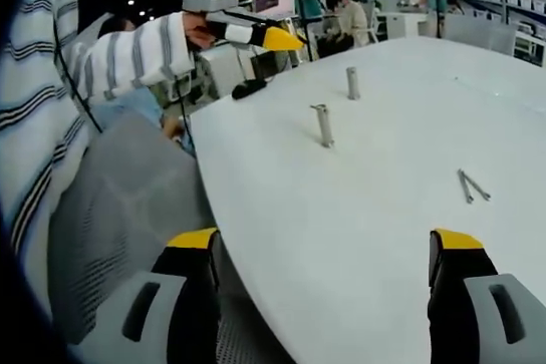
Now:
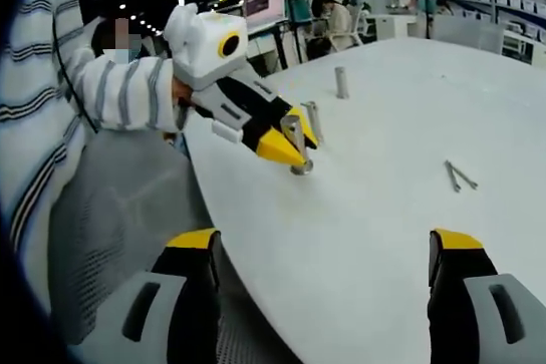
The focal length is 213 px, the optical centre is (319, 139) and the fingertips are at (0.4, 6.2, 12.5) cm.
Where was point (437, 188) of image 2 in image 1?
[449, 198]
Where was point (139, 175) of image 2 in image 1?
[143, 176]
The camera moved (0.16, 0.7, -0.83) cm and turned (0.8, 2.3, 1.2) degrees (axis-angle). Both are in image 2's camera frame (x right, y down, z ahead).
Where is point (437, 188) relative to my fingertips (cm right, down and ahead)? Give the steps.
Match in image 1: (449, 198)
Lens distortion: too large to triangulate
Depth by eye ≈ 20.9 cm
Right of the camera ≈ 13.4 cm
Down from the camera ≈ 5.5 cm
From the fingertips = (right, down, depth) - fingertips = (13.4, 5.5, 20.9) - (0.4, 6.2, 12.5) = (13.0, -0.7, 8.4) cm
Would the fingertips close on that exact spot? no
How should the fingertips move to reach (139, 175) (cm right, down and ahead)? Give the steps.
Match in image 1: (143, 176)
Lens distortion: too large to triangulate
Depth by eye ≈ 20.2 cm
Right of the camera ≈ -23.7 cm
Down from the camera ≈ 4.8 cm
From the fingertips = (right, down, depth) - fingertips = (-23.7, 4.8, 20.2) - (0.4, 6.2, 12.5) = (-24.1, -1.4, 7.7) cm
Would the fingertips close on that exact spot? no
